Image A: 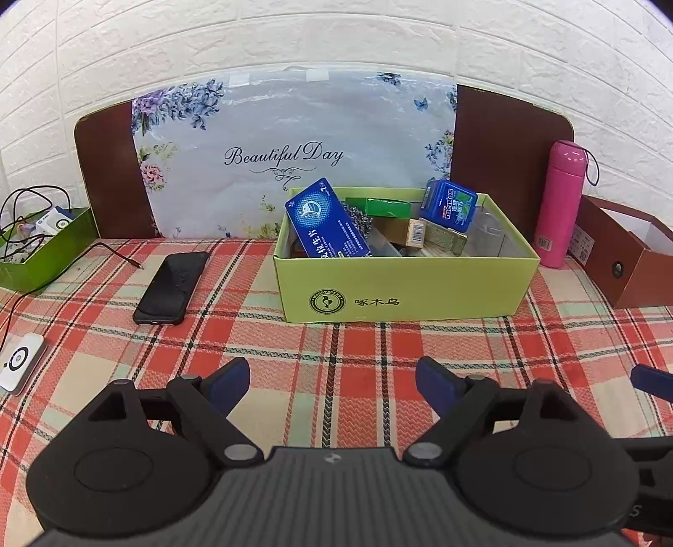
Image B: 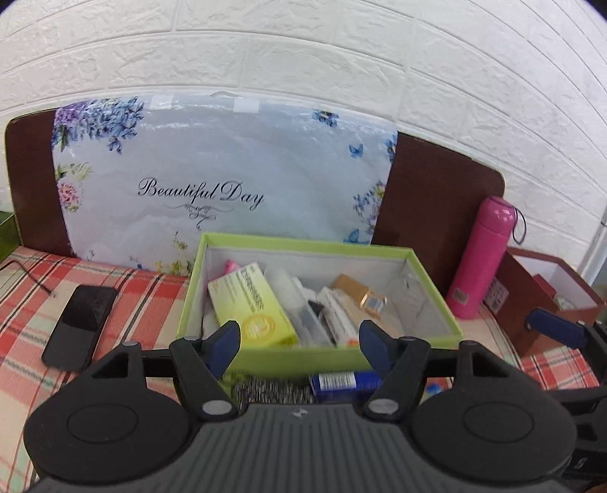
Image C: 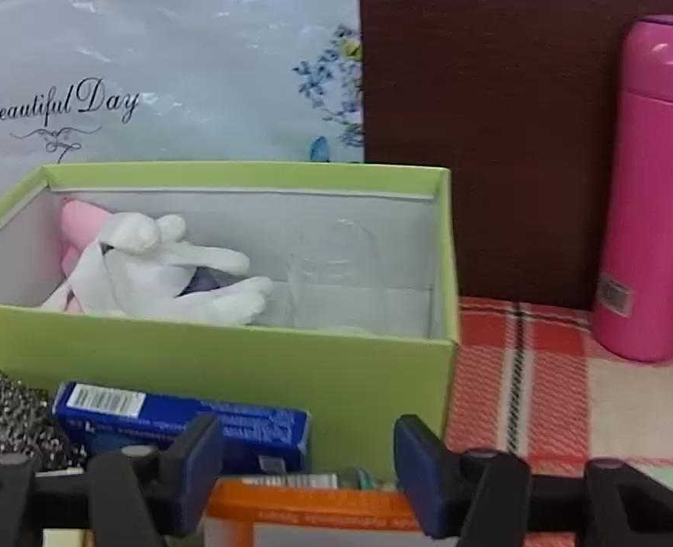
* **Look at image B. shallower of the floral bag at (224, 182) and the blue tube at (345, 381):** the blue tube
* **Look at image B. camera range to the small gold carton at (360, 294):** 32.4 centimeters
